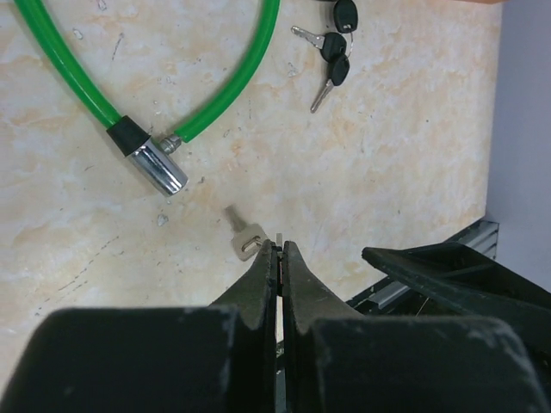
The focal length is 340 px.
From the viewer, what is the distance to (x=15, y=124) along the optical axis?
0.621 feet

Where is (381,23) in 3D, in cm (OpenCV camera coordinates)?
(11.1, -19.9, 36.2)

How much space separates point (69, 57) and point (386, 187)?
348 mm

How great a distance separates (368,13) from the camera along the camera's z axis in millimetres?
347

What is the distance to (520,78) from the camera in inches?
22.77

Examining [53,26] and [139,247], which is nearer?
[53,26]

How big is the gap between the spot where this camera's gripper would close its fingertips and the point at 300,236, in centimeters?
19.7

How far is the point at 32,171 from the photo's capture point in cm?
19.8

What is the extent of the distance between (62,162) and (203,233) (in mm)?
112

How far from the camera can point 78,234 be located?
219mm

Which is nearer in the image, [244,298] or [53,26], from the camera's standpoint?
[244,298]

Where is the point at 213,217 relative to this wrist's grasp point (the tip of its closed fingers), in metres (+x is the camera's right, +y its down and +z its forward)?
(-0.056, -0.011, 0.129)

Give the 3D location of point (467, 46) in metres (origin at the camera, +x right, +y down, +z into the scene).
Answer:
(0.272, -0.233, 0.483)

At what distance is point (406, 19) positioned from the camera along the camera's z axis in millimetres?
387

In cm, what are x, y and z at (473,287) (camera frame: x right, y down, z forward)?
(10.5, 4.4, 18.0)

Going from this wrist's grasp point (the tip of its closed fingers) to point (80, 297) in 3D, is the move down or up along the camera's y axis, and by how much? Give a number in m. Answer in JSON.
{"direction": "down", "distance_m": 0.042}

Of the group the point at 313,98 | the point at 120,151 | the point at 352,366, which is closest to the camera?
the point at 352,366

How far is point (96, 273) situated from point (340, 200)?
24.5 centimetres

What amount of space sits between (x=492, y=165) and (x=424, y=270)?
59.9 centimetres

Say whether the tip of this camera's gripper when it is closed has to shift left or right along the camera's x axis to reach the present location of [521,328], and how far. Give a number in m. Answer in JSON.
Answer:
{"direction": "right", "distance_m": 0.107}

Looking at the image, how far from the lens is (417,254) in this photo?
189 mm

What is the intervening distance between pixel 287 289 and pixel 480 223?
0.681 metres

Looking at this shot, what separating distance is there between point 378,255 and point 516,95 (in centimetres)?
60.6

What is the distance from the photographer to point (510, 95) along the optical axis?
59.1cm

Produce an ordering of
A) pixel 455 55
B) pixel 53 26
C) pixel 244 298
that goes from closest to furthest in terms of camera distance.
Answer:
1. pixel 244 298
2. pixel 53 26
3. pixel 455 55

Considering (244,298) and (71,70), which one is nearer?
(244,298)

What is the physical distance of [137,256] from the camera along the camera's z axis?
0.807ft
